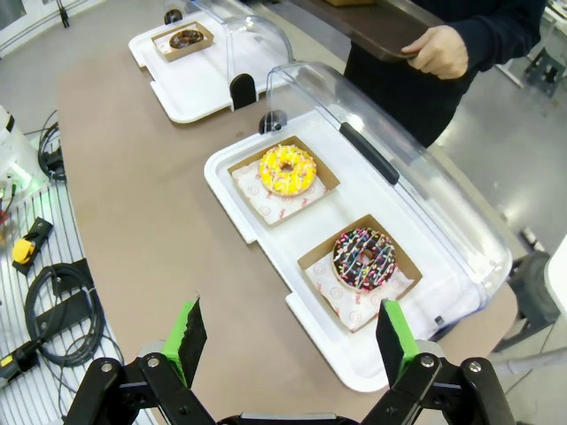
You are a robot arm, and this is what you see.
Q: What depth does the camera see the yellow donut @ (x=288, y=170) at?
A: Around 53 cm.
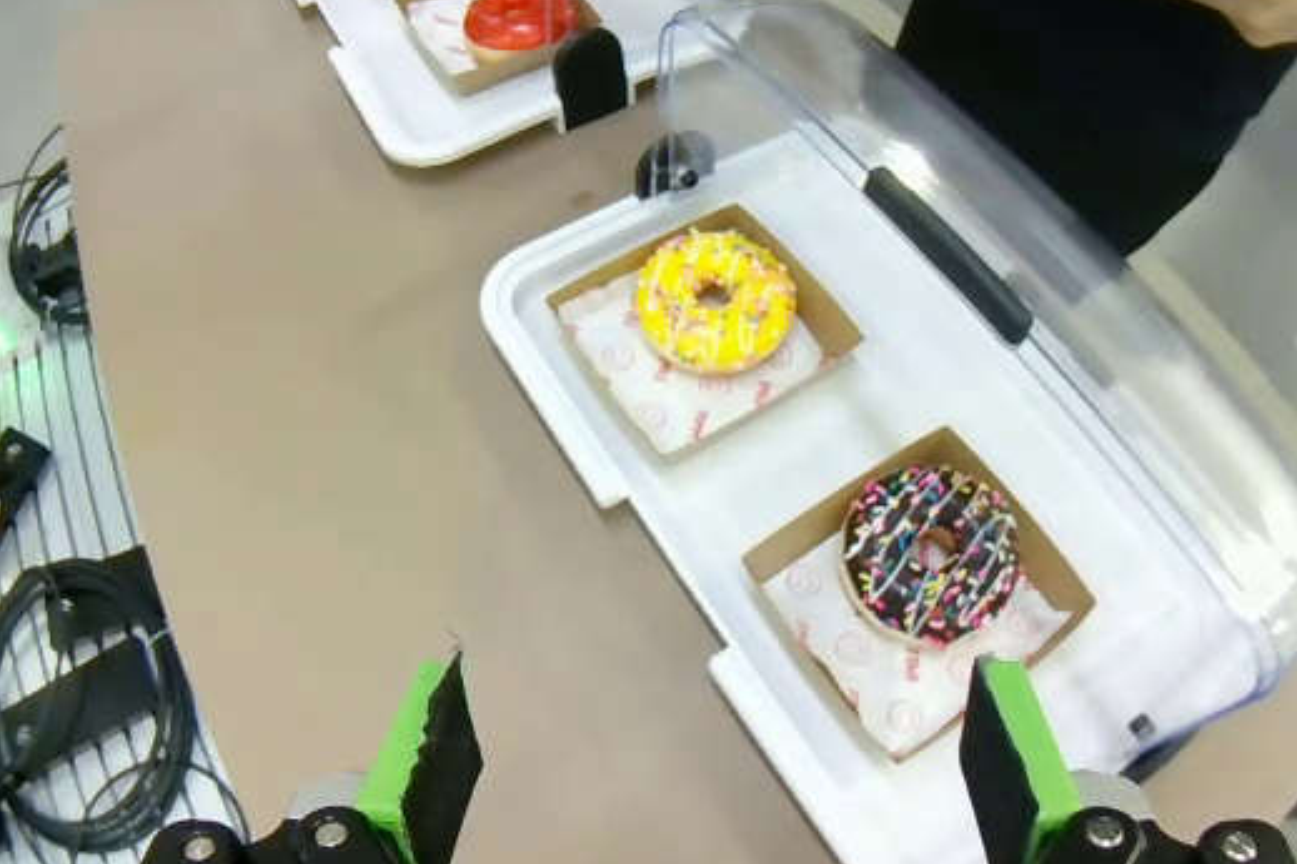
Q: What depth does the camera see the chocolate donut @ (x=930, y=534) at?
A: Around 45 cm.
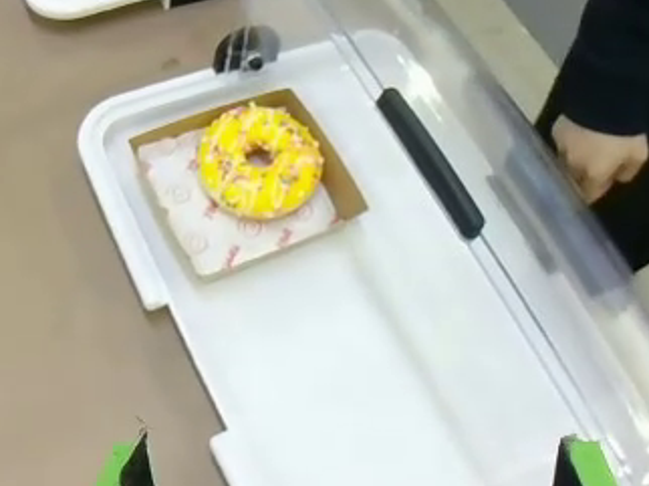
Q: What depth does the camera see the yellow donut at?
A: Around 56 cm.
